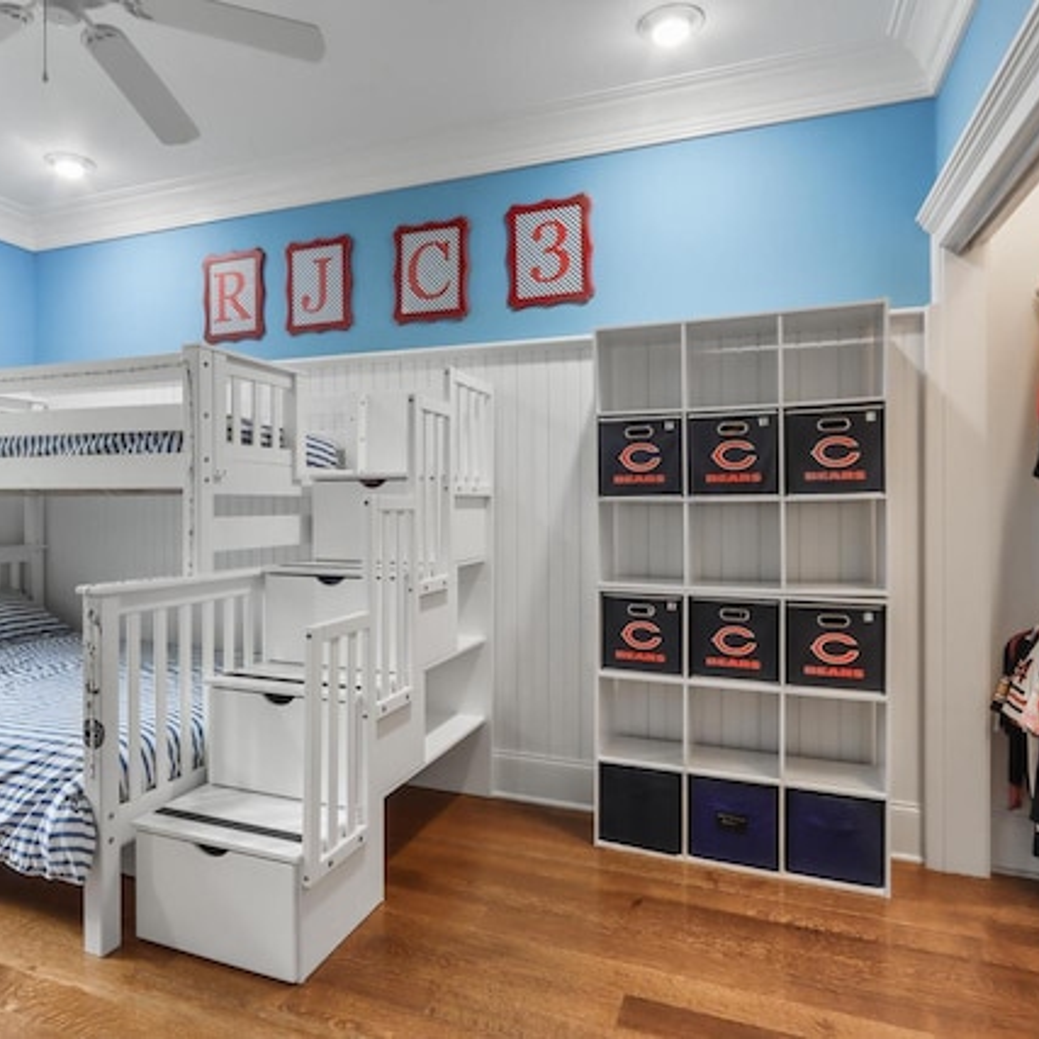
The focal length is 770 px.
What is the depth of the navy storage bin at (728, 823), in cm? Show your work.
Opposite edges: (733, 780), (733, 865)
Real size ≈ 27.1 cm
Apparent size = 865 - 780 = 85 px
Depth = focal length * real size / apparent size = 770 * 27.1 / 85 = 245.5 cm
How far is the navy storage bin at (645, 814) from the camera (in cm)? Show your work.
Opposite edges: (639, 767), (639, 849)
Real size ≈ 27.7 cm
Apparent size = 849 - 767 = 82 px
Depth = focal length * real size / apparent size = 770 * 27.7 / 82 = 260.1 cm
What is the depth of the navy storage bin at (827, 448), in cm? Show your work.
Opposite edges: (783, 448), (884, 448)
Real size ≈ 31.2 cm
Apparent size = 884 - 783 = 101 px
Depth = focal length * real size / apparent size = 770 * 31.2 / 101 = 237.9 cm
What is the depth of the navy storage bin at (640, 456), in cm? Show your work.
Opposite edges: (597, 456), (683, 456)
Real size ≈ 28.6 cm
Apparent size = 683 - 597 = 86 px
Depth = focal length * real size / apparent size = 770 * 28.6 / 86 = 256.1 cm
